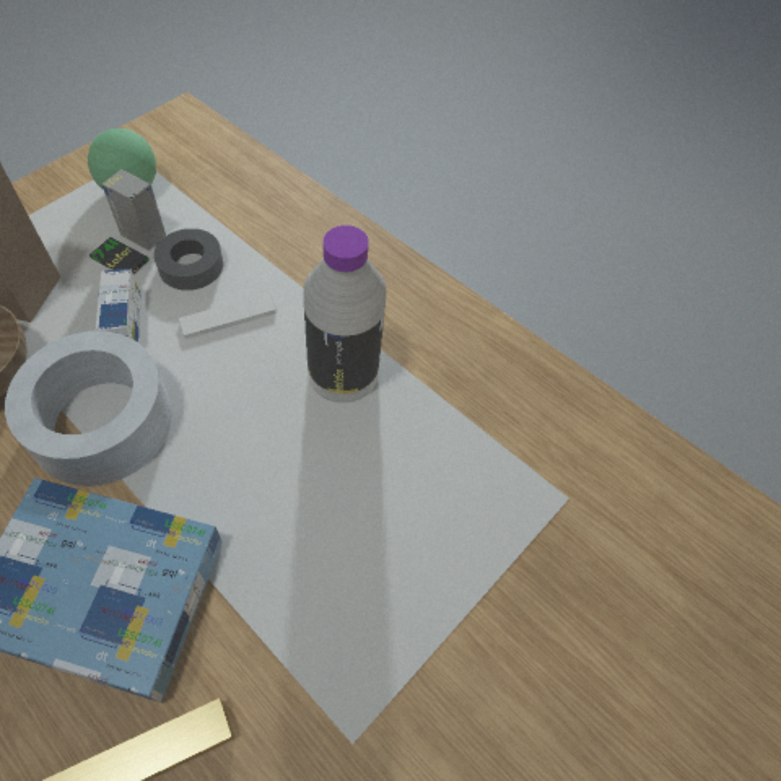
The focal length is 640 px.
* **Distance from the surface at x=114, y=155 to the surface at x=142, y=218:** 3 in
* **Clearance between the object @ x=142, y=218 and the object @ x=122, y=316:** 2 in
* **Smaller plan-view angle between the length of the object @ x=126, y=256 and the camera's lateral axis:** 30 degrees
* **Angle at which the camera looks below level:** 57 degrees
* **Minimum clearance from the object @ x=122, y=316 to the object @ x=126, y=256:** 1 in
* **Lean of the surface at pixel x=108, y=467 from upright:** 0 degrees
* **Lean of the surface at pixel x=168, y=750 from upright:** 90 degrees
